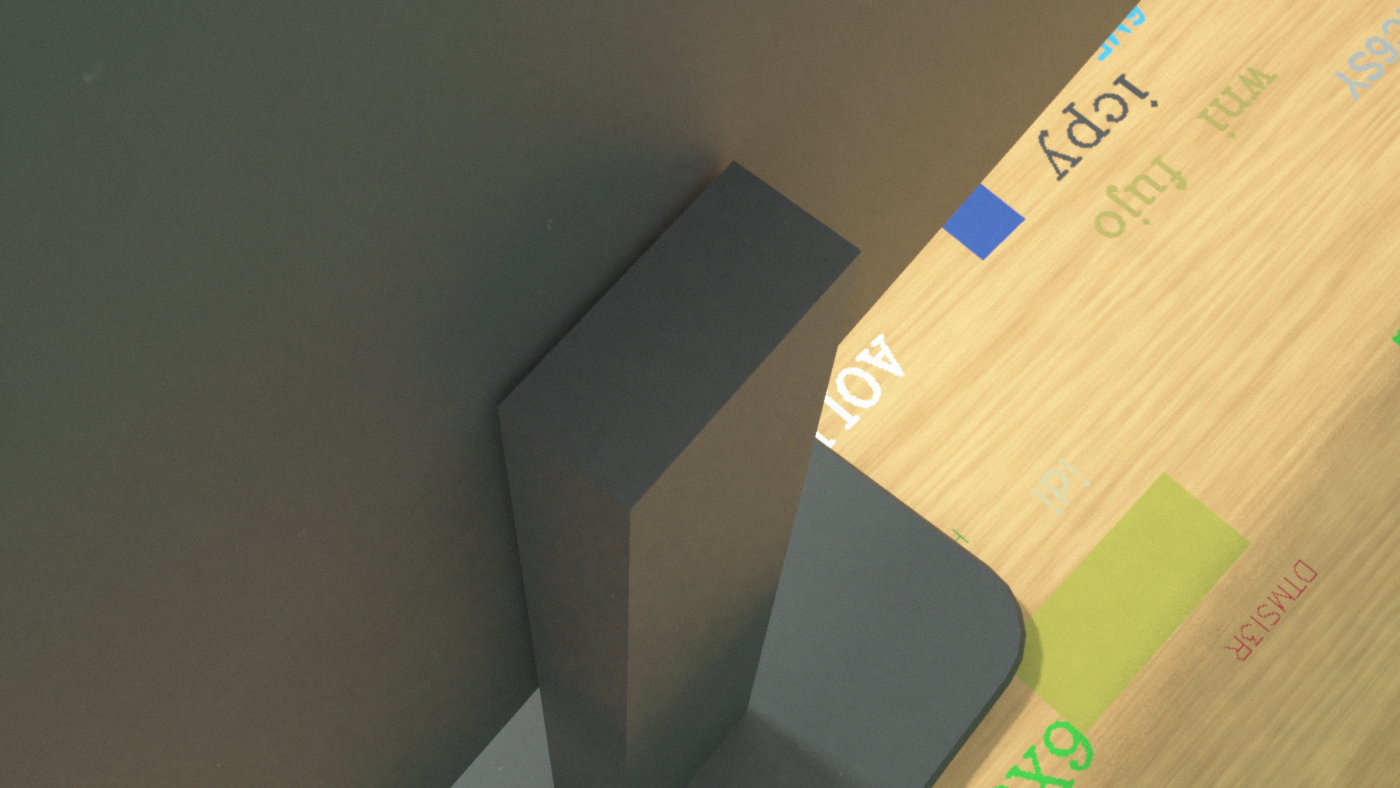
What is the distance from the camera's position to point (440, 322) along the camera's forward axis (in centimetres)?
22.6

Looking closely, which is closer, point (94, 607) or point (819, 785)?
point (94, 607)

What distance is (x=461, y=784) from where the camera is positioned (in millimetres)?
504

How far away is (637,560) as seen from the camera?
0.276 m

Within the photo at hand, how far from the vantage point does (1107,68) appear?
24.77 inches

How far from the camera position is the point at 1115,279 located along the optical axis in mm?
593

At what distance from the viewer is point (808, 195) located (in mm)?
332

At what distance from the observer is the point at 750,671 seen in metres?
0.468

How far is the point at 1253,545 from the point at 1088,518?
5.2 cm

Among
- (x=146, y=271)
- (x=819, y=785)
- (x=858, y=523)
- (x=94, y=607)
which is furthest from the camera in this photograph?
(x=858, y=523)

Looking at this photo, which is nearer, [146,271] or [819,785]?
[146,271]

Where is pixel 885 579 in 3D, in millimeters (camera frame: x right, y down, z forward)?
(56, 56, 535)

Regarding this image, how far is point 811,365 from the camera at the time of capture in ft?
0.961

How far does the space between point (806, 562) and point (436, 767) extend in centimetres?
19.1

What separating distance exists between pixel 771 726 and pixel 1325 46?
0.323 metres

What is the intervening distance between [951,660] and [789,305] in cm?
28.1

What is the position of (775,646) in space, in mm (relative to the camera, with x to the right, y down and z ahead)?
(22, 74, 525)

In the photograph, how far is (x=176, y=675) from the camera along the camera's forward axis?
0.742 ft

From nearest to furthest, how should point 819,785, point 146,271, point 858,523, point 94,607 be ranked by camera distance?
point 146,271, point 94,607, point 819,785, point 858,523

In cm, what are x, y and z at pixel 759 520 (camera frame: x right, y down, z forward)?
(1.1, 2.4, 34.2)

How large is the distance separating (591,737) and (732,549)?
0.081m

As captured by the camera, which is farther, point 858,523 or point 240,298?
point 858,523
